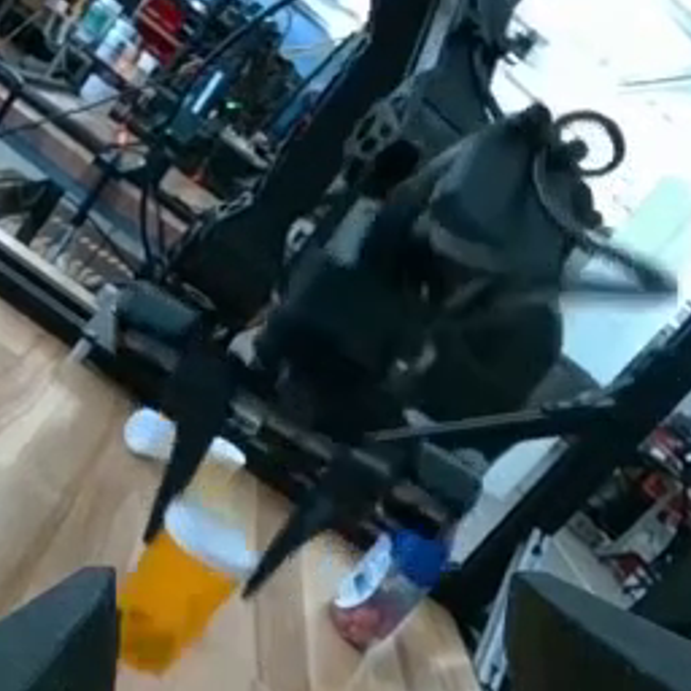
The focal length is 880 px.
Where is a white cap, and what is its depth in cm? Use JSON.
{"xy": [209, 535], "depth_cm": 37.5}
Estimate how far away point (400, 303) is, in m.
0.38
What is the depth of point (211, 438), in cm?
42.6
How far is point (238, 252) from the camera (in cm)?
70.9
